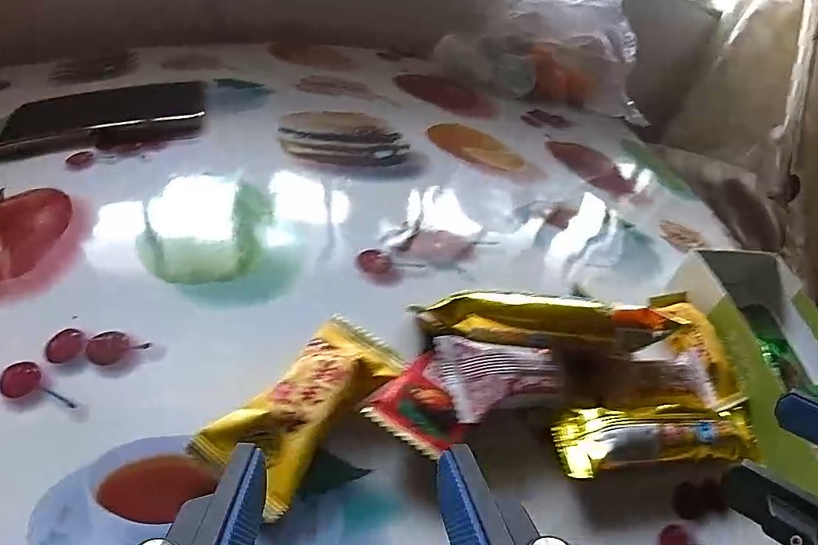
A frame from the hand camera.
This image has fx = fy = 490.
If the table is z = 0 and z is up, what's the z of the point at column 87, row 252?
Its height is 0.000 m.
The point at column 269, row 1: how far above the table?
Its height is 0.041 m.
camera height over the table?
The camera is at 0.159 m.
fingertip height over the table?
The drop is 0.036 m.
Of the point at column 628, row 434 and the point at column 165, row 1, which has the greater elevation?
It's the point at column 165, row 1.
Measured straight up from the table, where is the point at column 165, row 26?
It's 0.016 m up.
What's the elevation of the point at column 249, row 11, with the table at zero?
It's 0.029 m up.
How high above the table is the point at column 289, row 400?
Its height is 0.018 m.
